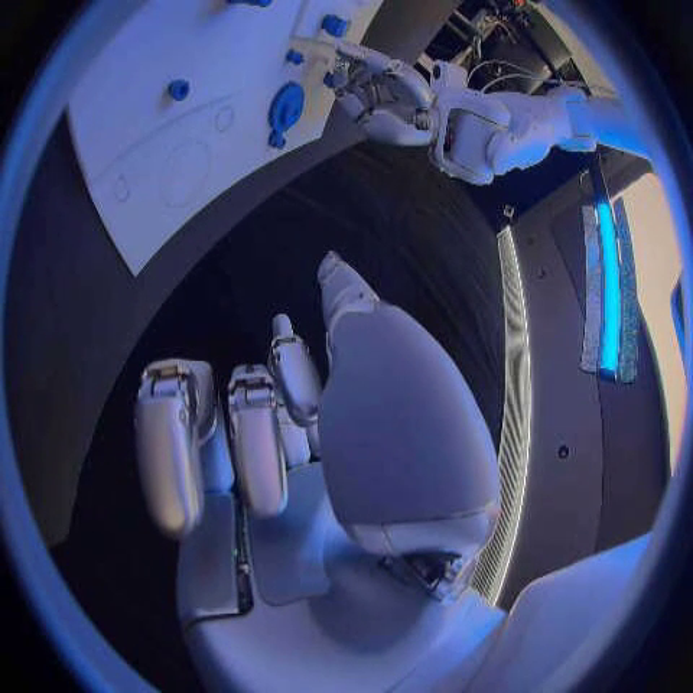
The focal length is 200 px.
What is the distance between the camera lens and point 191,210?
0.174 m

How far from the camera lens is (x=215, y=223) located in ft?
0.801

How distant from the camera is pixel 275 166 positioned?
0.284 metres

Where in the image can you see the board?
(159, 130)

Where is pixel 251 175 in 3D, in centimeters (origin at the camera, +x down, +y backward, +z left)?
(-21.9, -24.7, 14.2)

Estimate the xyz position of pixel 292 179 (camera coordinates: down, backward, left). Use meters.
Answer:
(-0.303, -0.374, 0.111)

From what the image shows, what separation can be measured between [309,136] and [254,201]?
0.148 meters

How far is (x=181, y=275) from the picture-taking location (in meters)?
0.231

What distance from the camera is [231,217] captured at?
0.274m

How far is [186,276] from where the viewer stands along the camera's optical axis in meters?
0.247

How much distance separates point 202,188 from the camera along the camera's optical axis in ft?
0.556

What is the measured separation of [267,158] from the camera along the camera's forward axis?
0.241 m

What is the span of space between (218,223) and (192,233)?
54 millimetres
